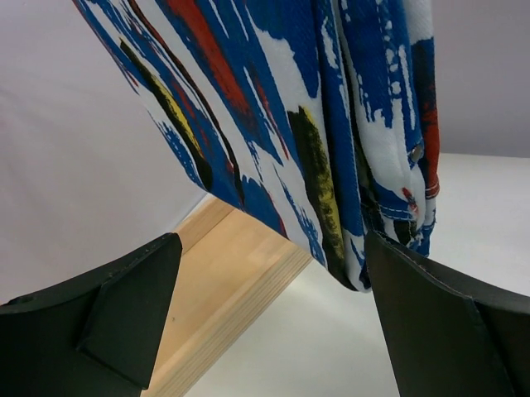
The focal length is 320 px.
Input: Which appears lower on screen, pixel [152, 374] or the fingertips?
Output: Pixel [152, 374]
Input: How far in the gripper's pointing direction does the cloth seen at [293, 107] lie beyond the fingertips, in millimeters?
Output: 18 mm
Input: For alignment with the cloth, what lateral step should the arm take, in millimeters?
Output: Right 8 mm
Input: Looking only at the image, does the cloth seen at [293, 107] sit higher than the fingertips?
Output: Yes
